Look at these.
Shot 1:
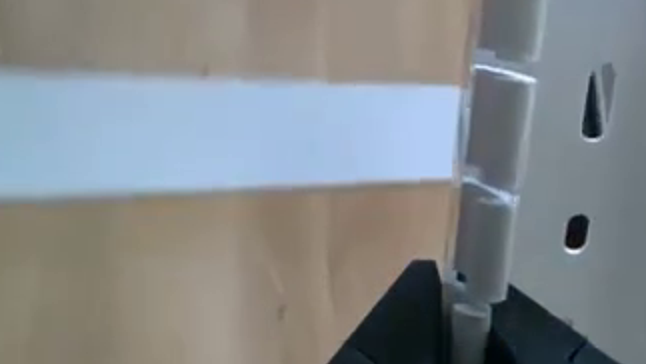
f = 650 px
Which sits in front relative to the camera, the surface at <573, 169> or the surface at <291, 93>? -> the surface at <573, 169>
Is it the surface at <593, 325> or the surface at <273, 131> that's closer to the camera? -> the surface at <593, 325>
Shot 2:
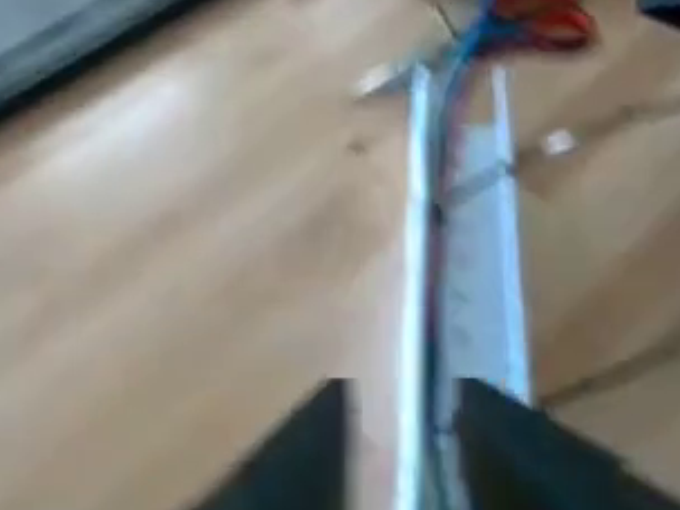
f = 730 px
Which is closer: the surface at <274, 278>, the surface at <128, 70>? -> the surface at <274, 278>
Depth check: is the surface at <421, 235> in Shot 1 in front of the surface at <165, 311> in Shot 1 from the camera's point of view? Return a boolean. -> false
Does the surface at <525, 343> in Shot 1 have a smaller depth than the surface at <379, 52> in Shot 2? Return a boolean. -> true
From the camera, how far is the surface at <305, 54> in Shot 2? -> 53.8 centimeters
